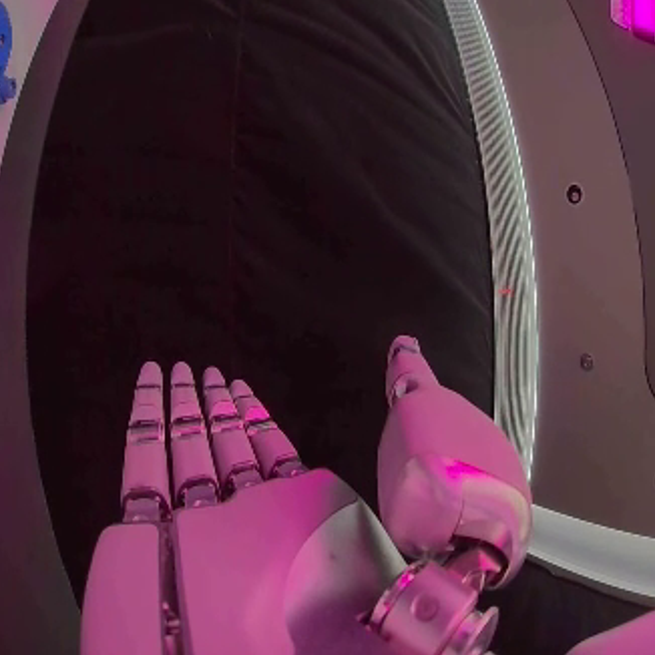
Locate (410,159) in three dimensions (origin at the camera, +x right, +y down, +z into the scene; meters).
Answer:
(0.364, -0.571, 1.048)

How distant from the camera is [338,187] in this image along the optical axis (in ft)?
2.80

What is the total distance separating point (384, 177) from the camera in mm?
963

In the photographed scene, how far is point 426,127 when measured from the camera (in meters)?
1.13

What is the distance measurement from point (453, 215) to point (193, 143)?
1.12m

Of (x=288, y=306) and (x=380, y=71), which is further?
(x=380, y=71)

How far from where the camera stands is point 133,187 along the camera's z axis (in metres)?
0.54

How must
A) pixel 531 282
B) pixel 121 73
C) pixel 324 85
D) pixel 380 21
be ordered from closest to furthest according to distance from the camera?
1. pixel 121 73
2. pixel 324 85
3. pixel 380 21
4. pixel 531 282

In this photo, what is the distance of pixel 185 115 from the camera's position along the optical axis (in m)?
0.61

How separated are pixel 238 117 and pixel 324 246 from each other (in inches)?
16.35

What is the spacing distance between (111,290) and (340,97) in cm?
91.7

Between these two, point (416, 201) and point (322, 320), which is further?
point (416, 201)

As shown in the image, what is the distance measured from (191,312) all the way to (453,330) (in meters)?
1.03

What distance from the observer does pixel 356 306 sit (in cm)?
87.0

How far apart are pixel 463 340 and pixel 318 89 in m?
1.04

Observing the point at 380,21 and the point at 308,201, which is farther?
the point at 380,21

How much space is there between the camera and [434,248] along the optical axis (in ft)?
3.58

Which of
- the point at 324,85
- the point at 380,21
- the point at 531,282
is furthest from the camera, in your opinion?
the point at 531,282

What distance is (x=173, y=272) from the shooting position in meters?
0.60

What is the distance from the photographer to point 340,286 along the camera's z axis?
842 mm

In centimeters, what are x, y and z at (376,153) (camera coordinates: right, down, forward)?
(19.4, -53.1, 94.9)

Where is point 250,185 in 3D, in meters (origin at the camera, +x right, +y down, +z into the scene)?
(-0.216, -0.321, 0.703)

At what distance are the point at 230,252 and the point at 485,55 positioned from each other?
208.5cm
